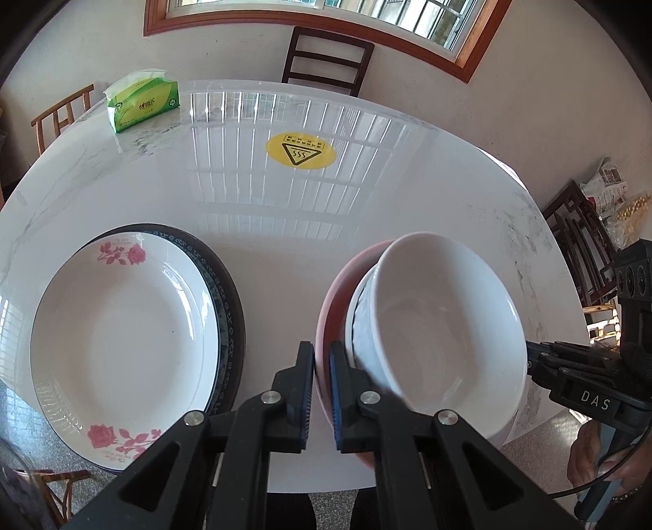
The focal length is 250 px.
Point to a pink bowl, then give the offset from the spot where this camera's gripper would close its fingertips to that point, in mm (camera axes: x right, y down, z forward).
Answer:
(331, 301), offset (6, -25, -4)

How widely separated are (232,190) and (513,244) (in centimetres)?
45.3

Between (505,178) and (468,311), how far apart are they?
2.101 ft

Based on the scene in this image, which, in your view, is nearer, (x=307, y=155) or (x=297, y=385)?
(x=297, y=385)

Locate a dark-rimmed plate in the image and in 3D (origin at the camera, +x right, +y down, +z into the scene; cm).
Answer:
(234, 301), at (-6.0, 1.4, 16.6)

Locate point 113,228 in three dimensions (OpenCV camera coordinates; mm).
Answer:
(-219, -57, 192)

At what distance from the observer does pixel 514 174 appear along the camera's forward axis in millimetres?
583

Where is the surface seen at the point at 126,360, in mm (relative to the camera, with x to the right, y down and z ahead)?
(-140, 57, 134)

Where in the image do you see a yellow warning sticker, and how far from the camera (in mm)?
[300,150], 312 mm

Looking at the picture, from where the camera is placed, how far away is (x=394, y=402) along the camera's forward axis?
7.4cm

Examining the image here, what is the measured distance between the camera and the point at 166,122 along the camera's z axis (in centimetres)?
29.8

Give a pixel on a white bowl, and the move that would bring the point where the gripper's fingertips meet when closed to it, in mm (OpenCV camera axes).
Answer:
[444, 326], offset (84, -4, 24)

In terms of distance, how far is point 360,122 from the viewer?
409mm

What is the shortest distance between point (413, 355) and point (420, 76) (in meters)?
1.262

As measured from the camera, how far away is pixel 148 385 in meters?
0.131

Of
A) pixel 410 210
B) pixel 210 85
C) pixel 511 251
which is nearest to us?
pixel 410 210

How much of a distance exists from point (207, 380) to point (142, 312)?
0.079m

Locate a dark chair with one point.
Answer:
(326, 61)

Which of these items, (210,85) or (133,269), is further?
(210,85)

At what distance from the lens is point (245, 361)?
17.1 centimetres

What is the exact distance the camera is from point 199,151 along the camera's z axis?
271mm

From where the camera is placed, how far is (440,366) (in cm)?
14.5

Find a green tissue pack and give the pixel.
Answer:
(142,101)
